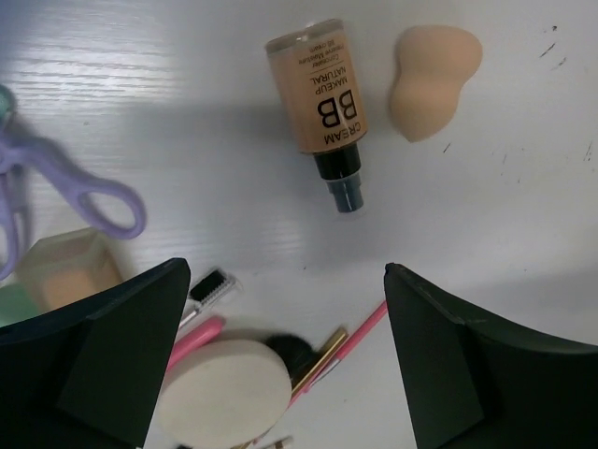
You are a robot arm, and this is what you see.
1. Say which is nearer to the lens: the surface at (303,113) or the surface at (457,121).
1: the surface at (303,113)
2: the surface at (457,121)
1
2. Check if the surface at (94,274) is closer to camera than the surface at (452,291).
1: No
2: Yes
2
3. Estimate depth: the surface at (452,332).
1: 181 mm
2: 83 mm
2
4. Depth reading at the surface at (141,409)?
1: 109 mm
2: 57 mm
1
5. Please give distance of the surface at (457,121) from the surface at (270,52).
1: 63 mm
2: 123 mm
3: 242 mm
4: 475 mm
2
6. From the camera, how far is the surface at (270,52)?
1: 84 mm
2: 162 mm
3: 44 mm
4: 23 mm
2
